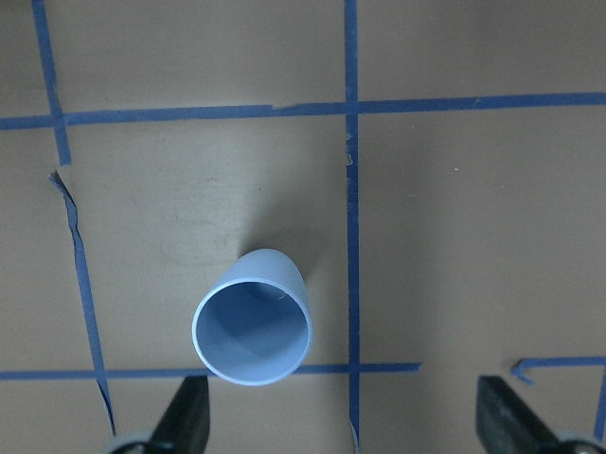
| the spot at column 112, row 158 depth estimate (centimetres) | 36.9 |
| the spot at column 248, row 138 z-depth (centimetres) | 36.4 |
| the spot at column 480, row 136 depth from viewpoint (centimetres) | 36.2 |
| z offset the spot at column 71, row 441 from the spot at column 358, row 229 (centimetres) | 6.2 |
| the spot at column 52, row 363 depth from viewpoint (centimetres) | 42.5 |
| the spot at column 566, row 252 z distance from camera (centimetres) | 38.8 |
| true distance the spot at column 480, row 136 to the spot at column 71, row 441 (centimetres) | 48.9 |
